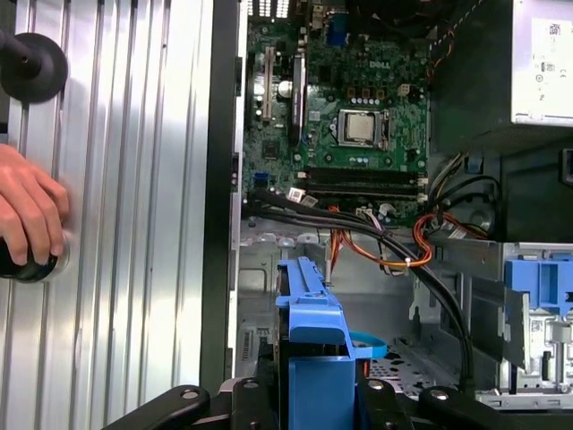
Prompt: Camera-to-spot at pixel (295,29) range?
Response: 43.2 cm

Prompt: Order the spot at pixel (129,138) and the spot at pixel (559,205) by distance to the camera: which is closest?
Response: the spot at pixel (559,205)

Prompt: The spot at pixel (482,73) and the spot at pixel (429,55): which one is nearer to the camera?
Response: the spot at pixel (482,73)

Prompt: what's the real distance the spot at pixel (429,55) to the spot at pixel (129,138)
Response: 39.2 cm

Prompt: How much further from the lens than the spot at pixel (497,344) is the spot at pixel (440,354)?
Response: 9.1 cm

